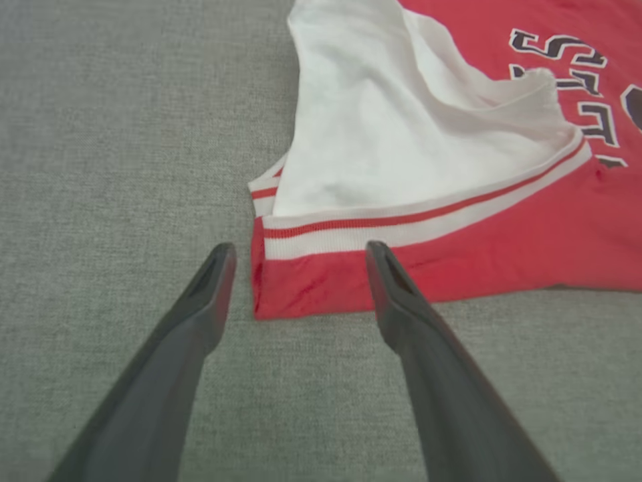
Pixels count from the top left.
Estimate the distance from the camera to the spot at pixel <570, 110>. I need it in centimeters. Around 18.4 centimeters.
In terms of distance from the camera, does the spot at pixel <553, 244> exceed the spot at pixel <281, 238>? Yes.
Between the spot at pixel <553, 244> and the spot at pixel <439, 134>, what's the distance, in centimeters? Around 7.1 centimeters.
